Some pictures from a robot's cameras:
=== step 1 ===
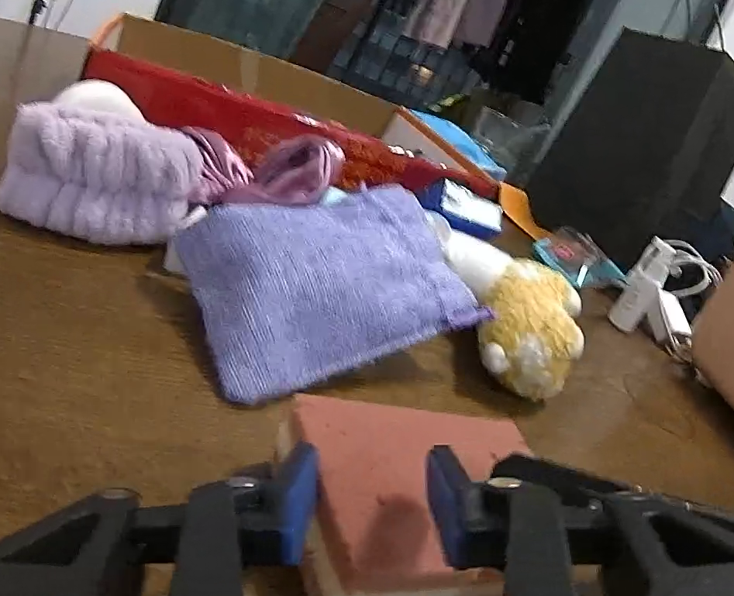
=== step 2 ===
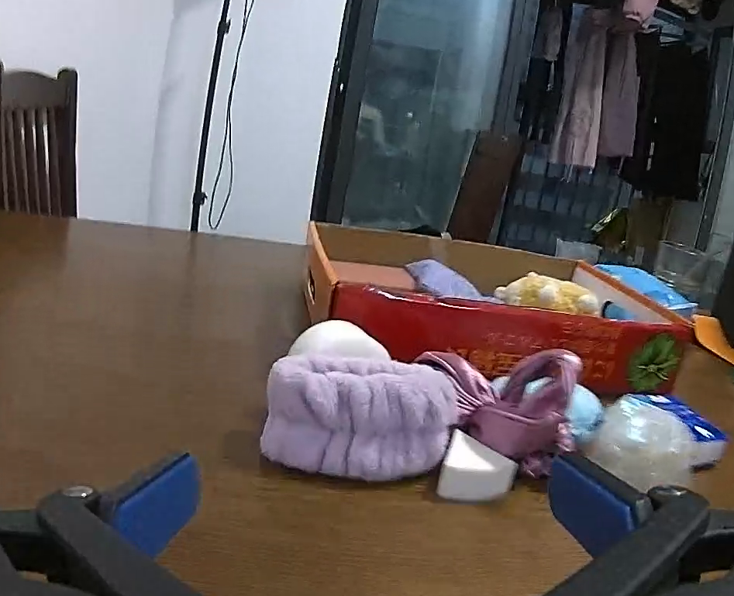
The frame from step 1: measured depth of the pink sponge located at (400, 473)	165 mm
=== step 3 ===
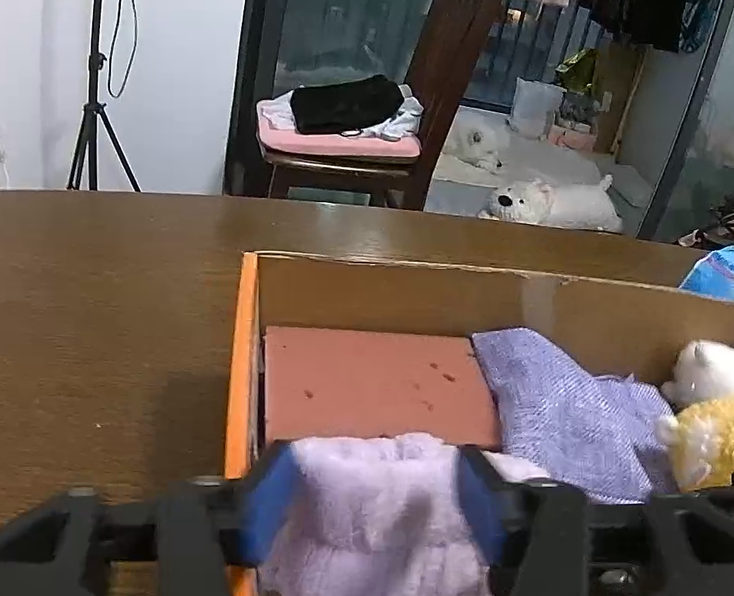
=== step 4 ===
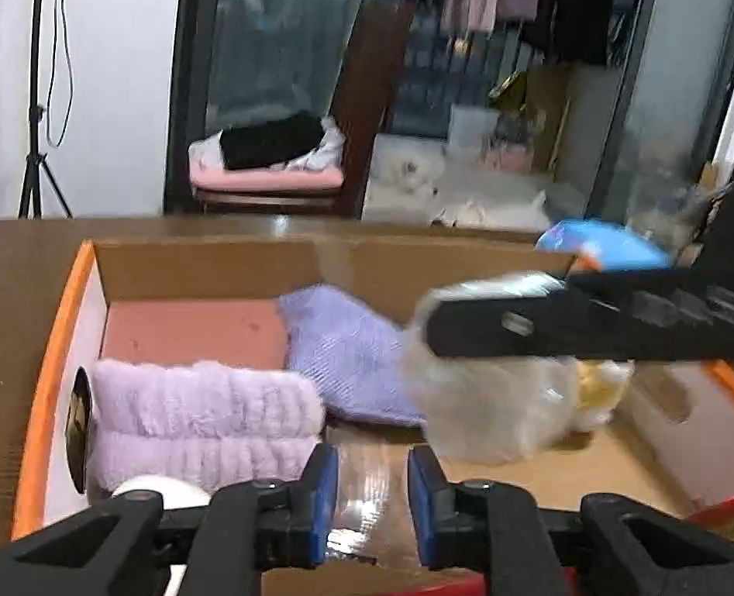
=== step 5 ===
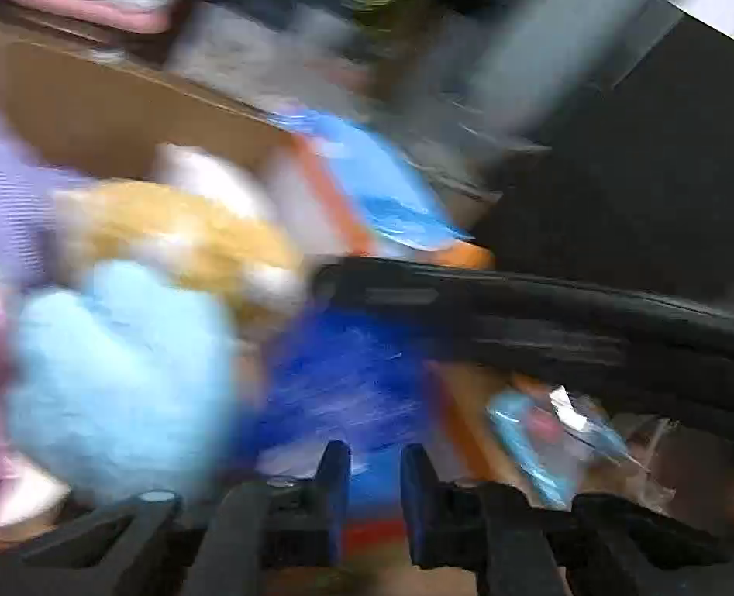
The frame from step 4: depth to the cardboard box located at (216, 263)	318 mm
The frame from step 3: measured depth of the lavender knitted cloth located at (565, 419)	235 mm
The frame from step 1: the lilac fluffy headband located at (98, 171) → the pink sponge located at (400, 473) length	189 mm
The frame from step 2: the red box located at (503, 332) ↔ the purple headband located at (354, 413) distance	148 mm
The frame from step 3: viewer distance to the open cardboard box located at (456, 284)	272 mm
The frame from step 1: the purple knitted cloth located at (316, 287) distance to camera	239 mm
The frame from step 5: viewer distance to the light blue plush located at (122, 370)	158 mm
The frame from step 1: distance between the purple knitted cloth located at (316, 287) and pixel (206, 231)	54 mm
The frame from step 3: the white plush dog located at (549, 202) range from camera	2187 mm
